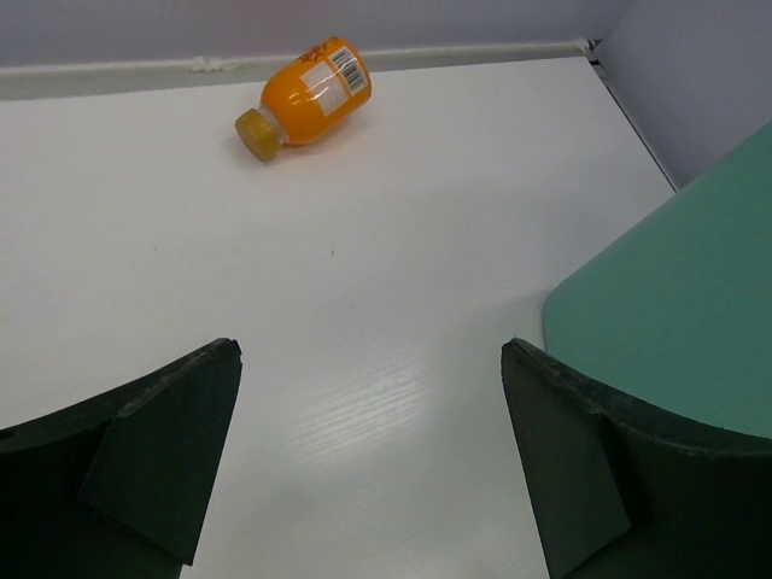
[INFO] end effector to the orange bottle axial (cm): 30.2
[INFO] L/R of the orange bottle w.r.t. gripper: left
